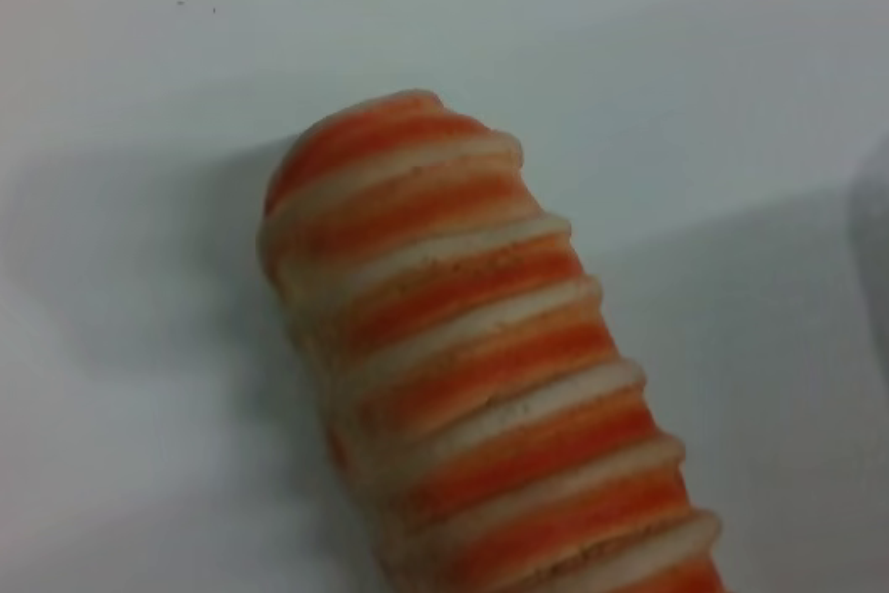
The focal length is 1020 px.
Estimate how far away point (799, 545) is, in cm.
22.9
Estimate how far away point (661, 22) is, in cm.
27.5
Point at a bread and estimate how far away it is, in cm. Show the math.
Position in the image: (503, 456)
Endpoints: (338, 469), (615, 347)
Span in pixels = sqrt((615 - 338)^2 + (469 - 347)^2) = 303 px
Physical span: about 6.0 cm
Depth = focal length * physical span / span in pixels = 1020 * 6.0 / 303 = 20.2 cm
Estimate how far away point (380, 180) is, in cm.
20.5
